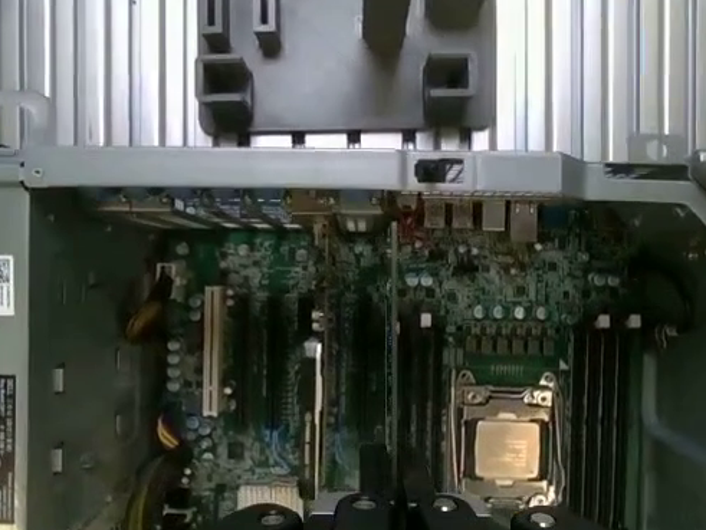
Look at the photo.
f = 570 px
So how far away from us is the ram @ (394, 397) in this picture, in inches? 14.6
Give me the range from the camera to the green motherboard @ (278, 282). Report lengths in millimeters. 385
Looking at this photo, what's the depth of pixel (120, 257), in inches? 12.9
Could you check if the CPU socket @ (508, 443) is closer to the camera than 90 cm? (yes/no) Yes.
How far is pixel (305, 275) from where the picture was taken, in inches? 15.1
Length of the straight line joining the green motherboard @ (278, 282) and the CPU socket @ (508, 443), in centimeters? 18.8
